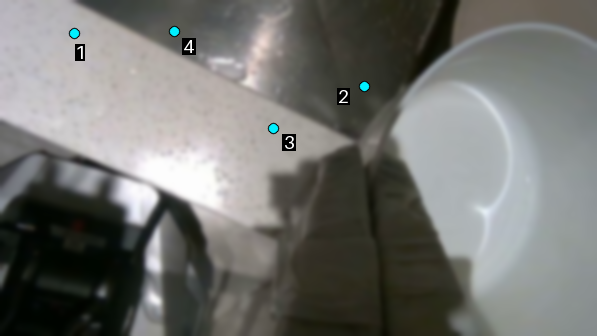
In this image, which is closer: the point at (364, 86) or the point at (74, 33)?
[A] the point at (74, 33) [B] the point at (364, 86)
A
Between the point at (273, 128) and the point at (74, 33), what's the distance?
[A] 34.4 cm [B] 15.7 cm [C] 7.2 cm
B
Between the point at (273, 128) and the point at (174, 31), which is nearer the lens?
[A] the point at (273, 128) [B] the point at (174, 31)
A
